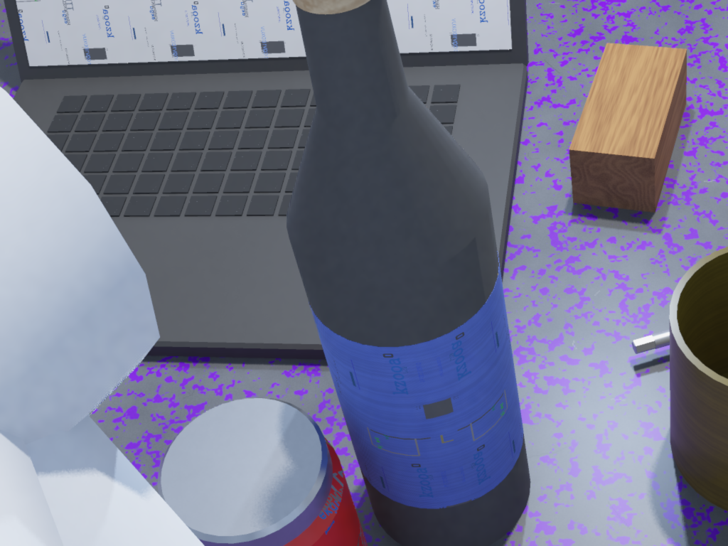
<question>whether the jar at (259, 478) is farther from the viewer than the spot at (536, 137)
Yes or no?</question>
<answer>no</answer>
<question>how far away is the block at (629, 127) from the spot at (65, 328)
[inches] Leave out the unit.</question>
<answer>19.5</answer>
<question>Which lies at the greater depth: the spot at (306, 514) or the spot at (458, 75)?</question>
<answer>spot at (458, 75)</answer>
<question>If you measured straight from the spot at (438, 110) to the spot at (458, 75) with a ruler, what would you get? [inches] Leave out the unit.</question>
<answer>1.4</answer>
